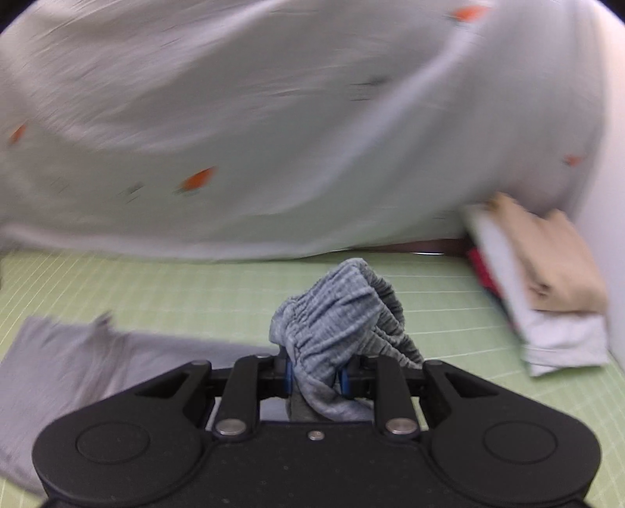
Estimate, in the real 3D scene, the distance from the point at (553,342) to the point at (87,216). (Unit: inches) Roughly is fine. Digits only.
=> 33
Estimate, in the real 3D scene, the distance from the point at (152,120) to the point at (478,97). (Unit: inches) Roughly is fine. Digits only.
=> 20
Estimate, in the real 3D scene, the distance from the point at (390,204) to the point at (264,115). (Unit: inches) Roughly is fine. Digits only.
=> 10
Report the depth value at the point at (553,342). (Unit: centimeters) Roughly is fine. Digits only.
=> 29
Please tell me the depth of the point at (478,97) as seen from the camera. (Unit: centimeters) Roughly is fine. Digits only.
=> 33
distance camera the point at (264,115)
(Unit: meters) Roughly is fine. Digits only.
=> 0.37
